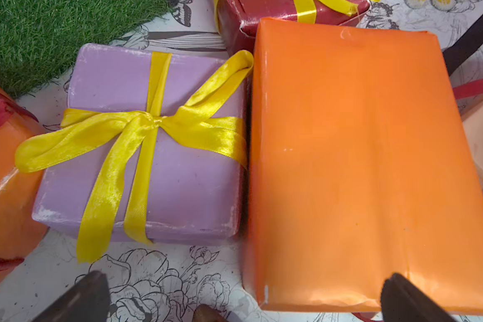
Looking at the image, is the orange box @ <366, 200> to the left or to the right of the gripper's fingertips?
right
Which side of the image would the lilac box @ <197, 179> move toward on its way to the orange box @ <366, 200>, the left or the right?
right
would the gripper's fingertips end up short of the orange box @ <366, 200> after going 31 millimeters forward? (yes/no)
yes
